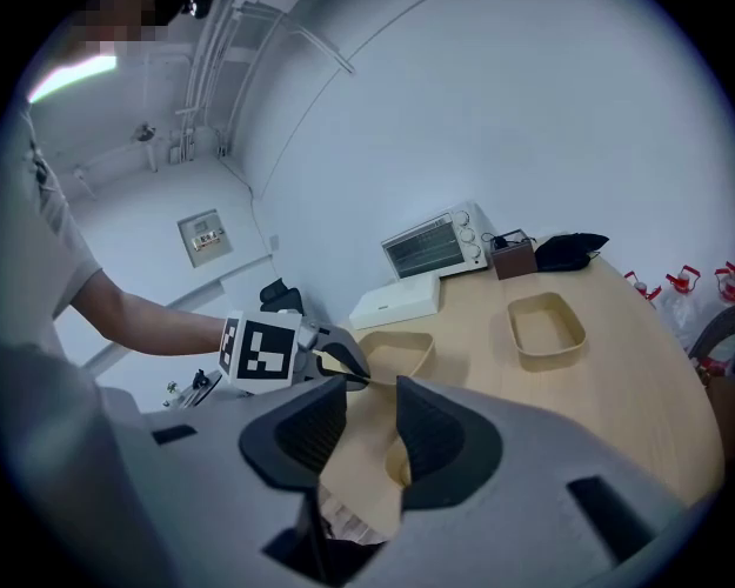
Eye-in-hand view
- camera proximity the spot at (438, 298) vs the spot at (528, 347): The spot at (528, 347).
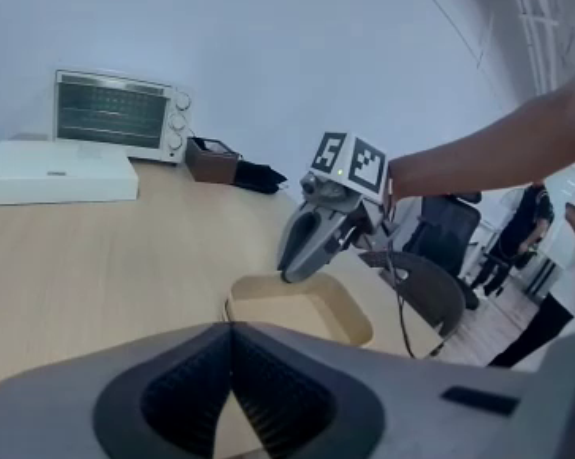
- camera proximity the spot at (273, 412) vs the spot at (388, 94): The spot at (273, 412).
